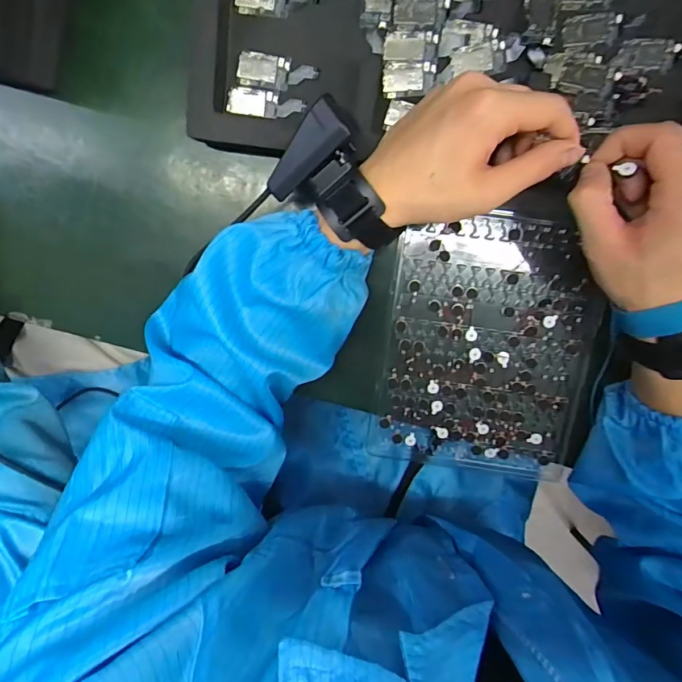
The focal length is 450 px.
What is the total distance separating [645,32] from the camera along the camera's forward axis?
308 mm

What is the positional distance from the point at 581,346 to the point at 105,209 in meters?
0.413

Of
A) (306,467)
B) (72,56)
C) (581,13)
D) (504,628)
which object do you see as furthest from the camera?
(306,467)

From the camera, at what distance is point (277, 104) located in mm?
342

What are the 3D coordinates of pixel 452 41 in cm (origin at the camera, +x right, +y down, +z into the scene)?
(7.9, -21.2, 32.1)

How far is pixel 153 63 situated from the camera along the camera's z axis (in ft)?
1.163

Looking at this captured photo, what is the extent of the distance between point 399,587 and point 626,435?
0.701 feet

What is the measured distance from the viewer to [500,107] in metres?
0.250

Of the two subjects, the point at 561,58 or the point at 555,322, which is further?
the point at 555,322

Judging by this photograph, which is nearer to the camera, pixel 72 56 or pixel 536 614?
pixel 536 614

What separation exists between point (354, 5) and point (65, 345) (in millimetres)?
512

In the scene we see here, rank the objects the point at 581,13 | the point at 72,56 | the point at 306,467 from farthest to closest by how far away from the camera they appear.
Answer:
1. the point at 306,467
2. the point at 72,56
3. the point at 581,13

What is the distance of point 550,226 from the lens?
0.347 meters

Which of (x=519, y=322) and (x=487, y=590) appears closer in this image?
(x=487, y=590)

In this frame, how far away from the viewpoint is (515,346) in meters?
0.380

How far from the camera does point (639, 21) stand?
0.307 metres

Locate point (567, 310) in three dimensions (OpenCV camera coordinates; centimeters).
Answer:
(18.4, -2.5, 36.8)

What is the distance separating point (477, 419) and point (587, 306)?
0.128 meters

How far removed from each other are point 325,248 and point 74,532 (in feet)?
0.710

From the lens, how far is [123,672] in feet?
0.593

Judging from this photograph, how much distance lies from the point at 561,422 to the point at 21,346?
2.055ft

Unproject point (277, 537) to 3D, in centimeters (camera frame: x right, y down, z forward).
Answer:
(-4.0, 12.4, 28.7)

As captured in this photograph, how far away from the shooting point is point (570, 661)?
233mm
